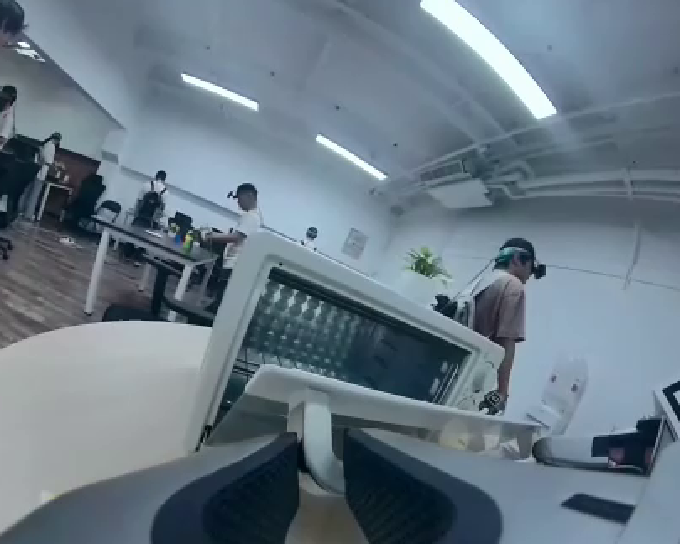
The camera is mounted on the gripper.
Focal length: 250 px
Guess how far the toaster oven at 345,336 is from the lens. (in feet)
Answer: 1.7 feet
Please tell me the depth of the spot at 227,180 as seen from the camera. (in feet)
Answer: 13.3 feet
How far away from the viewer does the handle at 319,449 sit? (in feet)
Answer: 0.3 feet
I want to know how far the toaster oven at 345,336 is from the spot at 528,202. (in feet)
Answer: 11.5 feet
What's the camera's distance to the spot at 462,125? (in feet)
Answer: 9.0 feet
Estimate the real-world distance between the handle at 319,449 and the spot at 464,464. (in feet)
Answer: 0.2 feet
